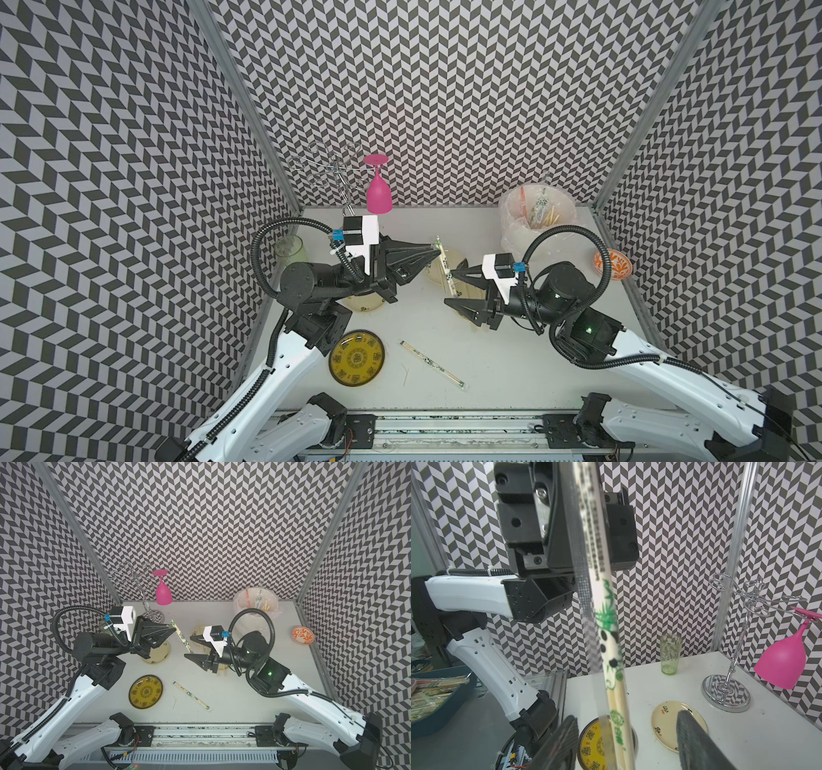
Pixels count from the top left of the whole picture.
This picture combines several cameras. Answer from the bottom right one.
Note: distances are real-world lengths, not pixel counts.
how far is it pixel x=660, y=534 to pixel x=682, y=588
Roughly is fine. -> 223 mm.
Between pixel x=779, y=510 and pixel x=803, y=512, how far is it? Roughly is fine. -> 70 mm.
Which is nearer to us in this shot, pixel x=682, y=588 or pixel x=508, y=727? -> Pixel x=508, y=727.
Measure how far pixel x=693, y=548 and pixel x=467, y=627 are from each other. Roughly is fine. -> 732 mm.
